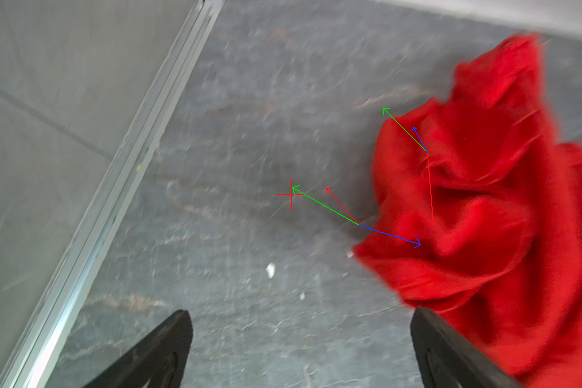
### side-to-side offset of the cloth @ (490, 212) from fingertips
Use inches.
Right by 4.3 in.

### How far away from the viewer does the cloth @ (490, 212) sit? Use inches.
5.2 in.

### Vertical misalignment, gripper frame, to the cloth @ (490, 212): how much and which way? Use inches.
Up by 0.7 in.

